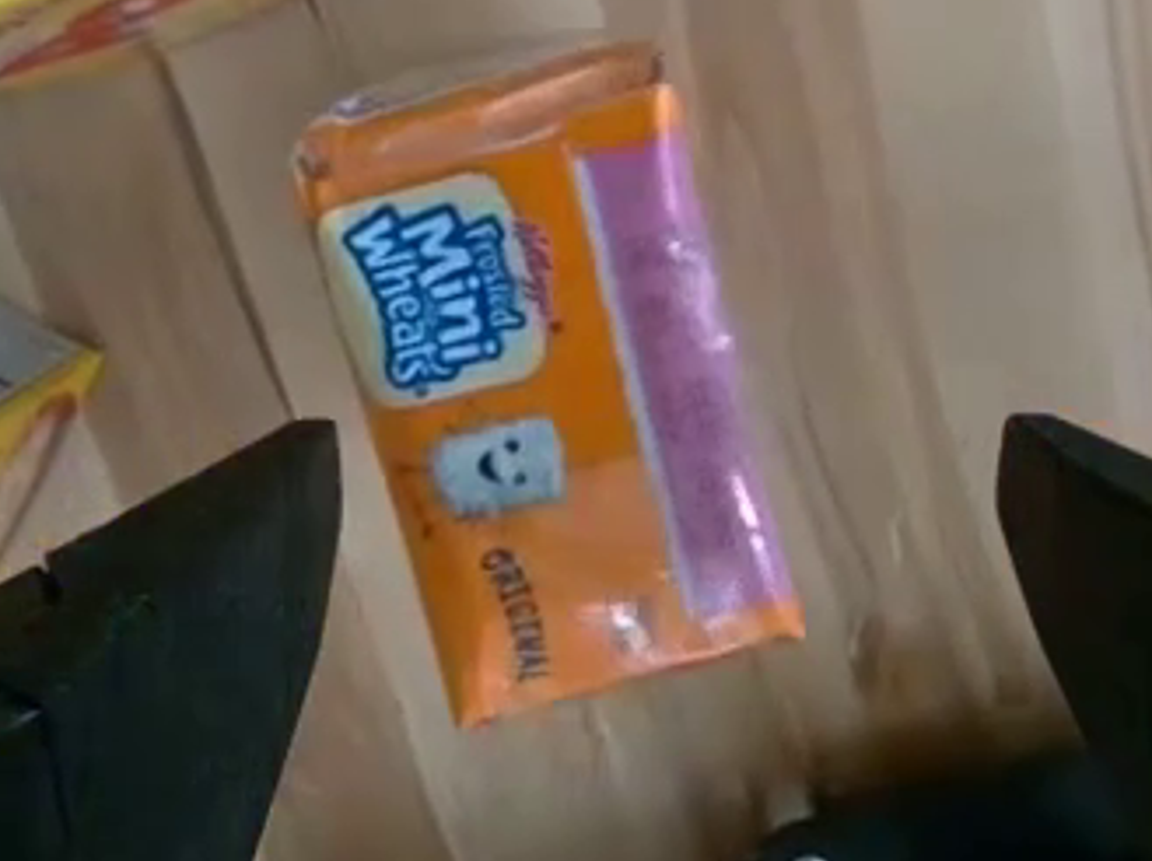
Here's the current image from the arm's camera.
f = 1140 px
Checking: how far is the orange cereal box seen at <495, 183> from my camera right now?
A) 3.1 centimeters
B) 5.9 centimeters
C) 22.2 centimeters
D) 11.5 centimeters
D)
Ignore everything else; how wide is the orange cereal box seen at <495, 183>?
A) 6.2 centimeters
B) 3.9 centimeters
B)
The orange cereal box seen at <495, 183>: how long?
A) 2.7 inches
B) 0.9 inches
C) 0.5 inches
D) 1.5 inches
A)
